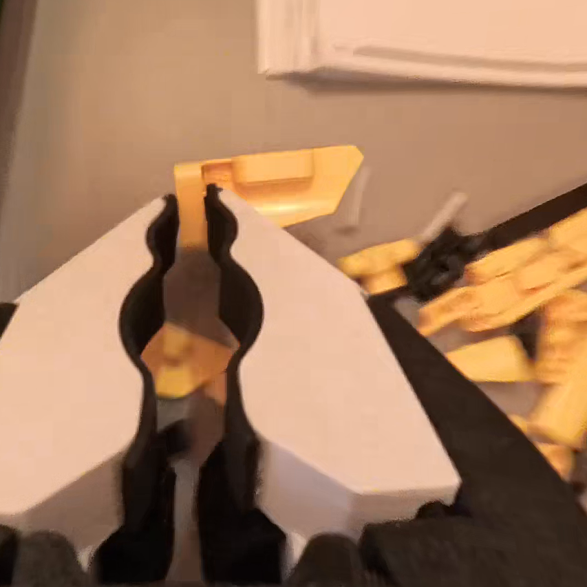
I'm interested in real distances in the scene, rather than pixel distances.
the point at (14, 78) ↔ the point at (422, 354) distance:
16 cm
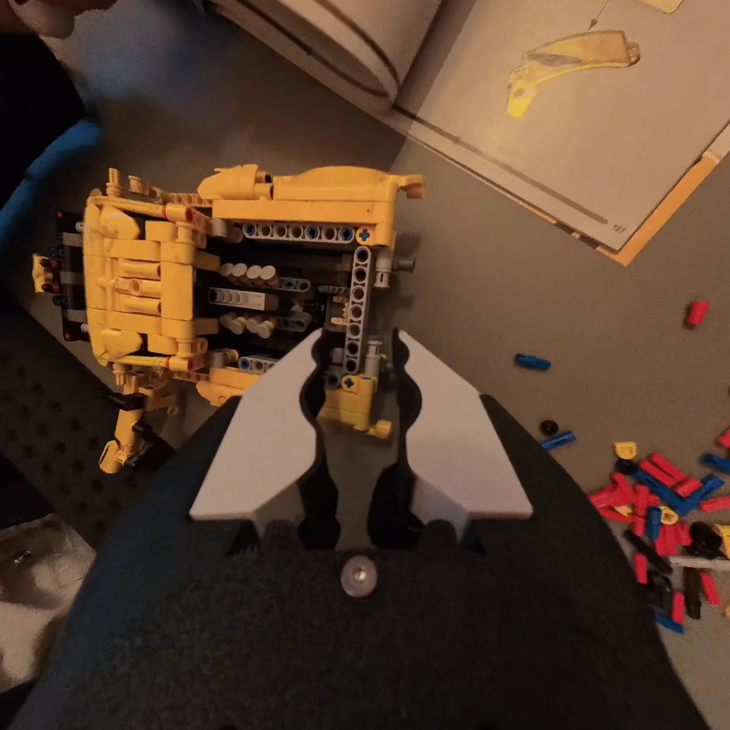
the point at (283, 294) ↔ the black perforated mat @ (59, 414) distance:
22 cm
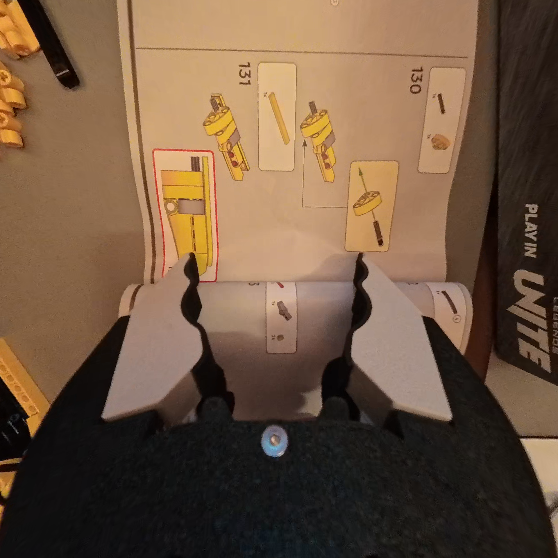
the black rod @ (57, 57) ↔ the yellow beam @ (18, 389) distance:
20 cm
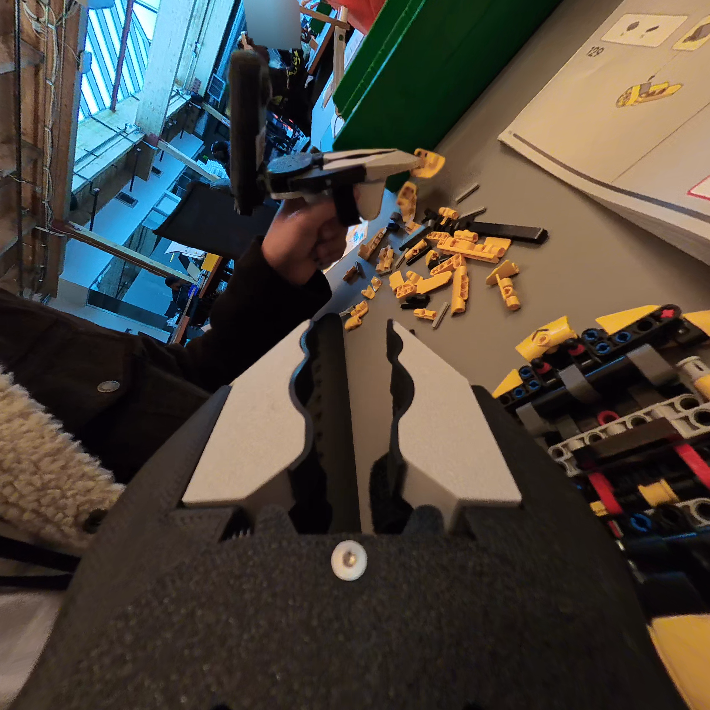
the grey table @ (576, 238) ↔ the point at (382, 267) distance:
20 cm
